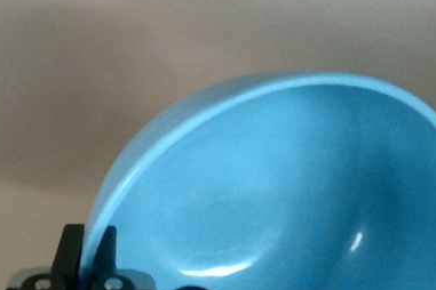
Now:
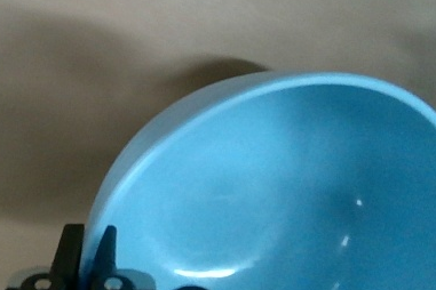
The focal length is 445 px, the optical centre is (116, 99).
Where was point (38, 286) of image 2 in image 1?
on the gripper
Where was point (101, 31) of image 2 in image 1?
[435, 65]
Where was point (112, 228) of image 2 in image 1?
on the gripper
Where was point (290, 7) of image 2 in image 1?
out of view
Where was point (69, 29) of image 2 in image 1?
[409, 65]
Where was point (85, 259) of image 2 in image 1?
on the gripper
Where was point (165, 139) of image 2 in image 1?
moved
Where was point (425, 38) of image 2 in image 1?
out of view
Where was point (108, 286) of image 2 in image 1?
on the gripper
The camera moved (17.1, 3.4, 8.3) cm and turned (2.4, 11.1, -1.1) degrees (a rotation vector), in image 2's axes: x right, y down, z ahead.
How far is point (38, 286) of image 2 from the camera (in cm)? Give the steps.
Match in image 1: it moves with the camera, so can't triangulate
Estimated depth ≈ 11.8 cm
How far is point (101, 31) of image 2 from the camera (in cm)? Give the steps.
Match in image 1: (435, 65)
Lens distortion: small
Corrected for the turn = (435, 65) rotated by (-2.4, -11.1, 1.1) degrees = (319, 91)
Shift in x = 319 - 101 = 218 px
Pixels from centre = 319 - 116 = 203 px
Depth = (focal length × move right - pixels from centre × move ahead) / shift = (445 × 17.1 - 203 × 8.3) / 218 = (7609.5 - 1684.9) / 218 = 5924.6 / 218 = 27.2 cm
